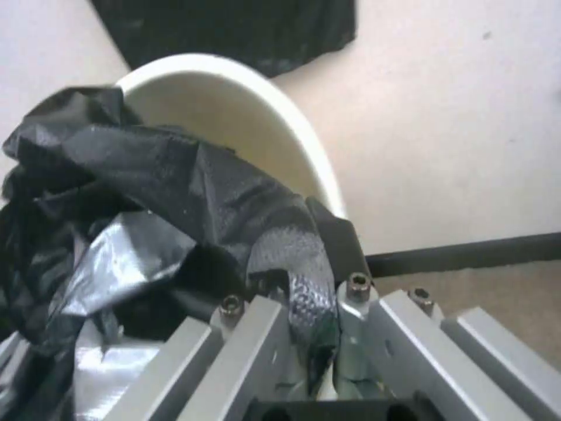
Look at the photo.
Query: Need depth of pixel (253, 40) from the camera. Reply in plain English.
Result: The camera is separated from pixel (253, 40) by 35.3cm.
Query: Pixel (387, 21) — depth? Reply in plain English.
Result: Relative to the camera, pixel (387, 21) sits at a depth of 34.2cm.
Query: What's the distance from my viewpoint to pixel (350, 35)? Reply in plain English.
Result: The picture puts pixel (350, 35) at a depth of 35.6cm.
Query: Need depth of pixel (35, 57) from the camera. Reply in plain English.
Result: The distance from the camera to pixel (35, 57) is 38.6cm.
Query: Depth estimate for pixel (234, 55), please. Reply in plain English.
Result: The estimated depth of pixel (234, 55) from the camera is 36.5cm.
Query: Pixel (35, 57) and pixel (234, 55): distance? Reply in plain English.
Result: Taking depth into account, pixel (35, 57) and pixel (234, 55) are 27.7cm apart.
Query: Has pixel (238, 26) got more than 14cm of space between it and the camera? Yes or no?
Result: yes
